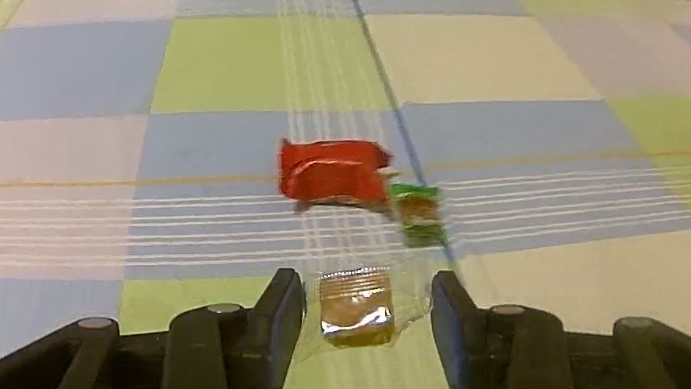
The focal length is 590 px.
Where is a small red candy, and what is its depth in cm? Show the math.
Position in the image: (342, 169)
Endpoints: (279, 169), (378, 172)
Size in pixels = √((378 - 279)² + (172 - 169)²) = 99 px
True size ≈ 5.7 cm
Depth = focal length · true size / size in pixels = 590 · 5.7 / 99 = 34.0 cm
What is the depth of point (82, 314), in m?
0.264
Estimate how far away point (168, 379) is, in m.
0.078
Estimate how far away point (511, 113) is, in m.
0.432
